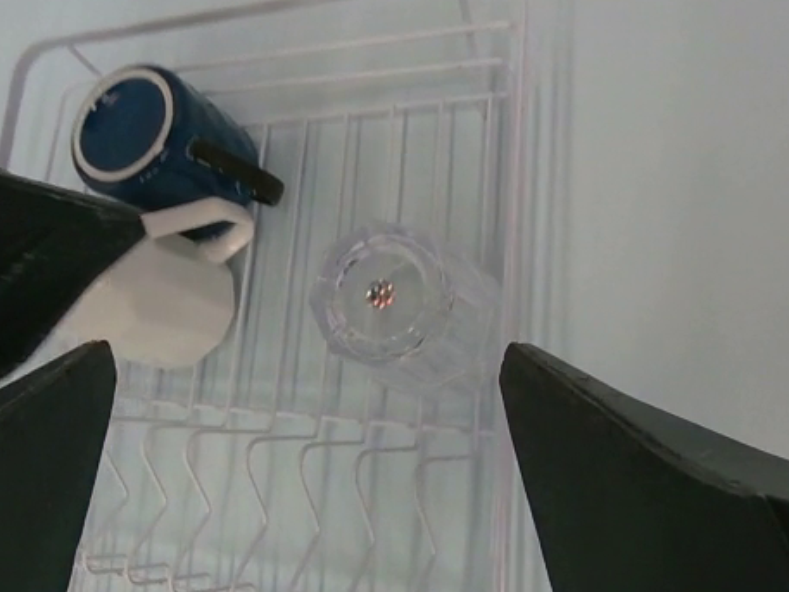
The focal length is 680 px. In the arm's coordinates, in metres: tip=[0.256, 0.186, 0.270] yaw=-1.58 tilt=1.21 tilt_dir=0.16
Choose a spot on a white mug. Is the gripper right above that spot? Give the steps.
White mug: pixel (159, 304)
Spot straight below the gripper: (503, 431)
Error right in the picture: about -0.159 m
Error up in the picture: about 0.067 m
Picture right, in the arm's axes = (cos(yaw), sin(yaw)) = (cos(-1.58), sin(-1.58)) = (-0.009, -1.000)
Picture up, in the arm's axes = (-sin(yaw), cos(yaw)) = (1.000, -0.009)
Move = error right * picture right + error up * picture up = -0.159 * (-0.009, -1.000) + 0.067 * (1.000, -0.009) = (0.068, 0.158) m
New position = tip + move = (0.256, 0.186) + (0.068, 0.158) = (0.324, 0.344) m
Distance to move = sqrt(0.068^2 + 0.158^2) = 0.172 m
Lined up (within 0.02 m)? 0.172 >= 0.02, so no
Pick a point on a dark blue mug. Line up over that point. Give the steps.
Dark blue mug: pixel (156, 147)
Spot straight below the gripper: (503, 431)
Error right in the picture: about -0.152 m
Error up in the picture: about 0.150 m
Picture right, in the arm's axes = (cos(yaw), sin(yaw)) = (cos(-1.58), sin(-1.58)) = (-0.009, -1.000)
Picture up, in the arm's axes = (-sin(yaw), cos(yaw)) = (1.000, -0.009)
Move = error right * picture right + error up * picture up = -0.152 * (-0.009, -1.000) + 0.150 * (1.000, -0.009) = (0.151, 0.151) m
New position = tip + move = (0.256, 0.186) + (0.151, 0.151) = (0.407, 0.337) m
Distance to move = sqrt(0.151^2 + 0.151^2) = 0.214 m
Already lined up (within 0.02 m)? 0.214 >= 0.02, so no
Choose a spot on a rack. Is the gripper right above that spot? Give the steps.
Rack: pixel (297, 520)
Spot straight below the gripper: (503, 431)
Error right in the picture: about -0.125 m
Error up in the picture: about -0.048 m
Picture right, in the arm's axes = (cos(yaw), sin(yaw)) = (cos(-1.58), sin(-1.58)) = (-0.009, -1.000)
Picture up, in the arm's axes = (-sin(yaw), cos(yaw)) = (1.000, -0.009)
Move = error right * picture right + error up * picture up = -0.125 * (-0.009, -1.000) + (-0.048) * (1.000, -0.009) = (-0.047, 0.125) m
New position = tip + move = (0.256, 0.186) + (-0.047, 0.125) = (0.209, 0.311) m
Distance to move = sqrt((-0.047)^2 + 0.125^2) = 0.134 m
Lined up (within 0.02 m)? 0.134 >= 0.02, so no
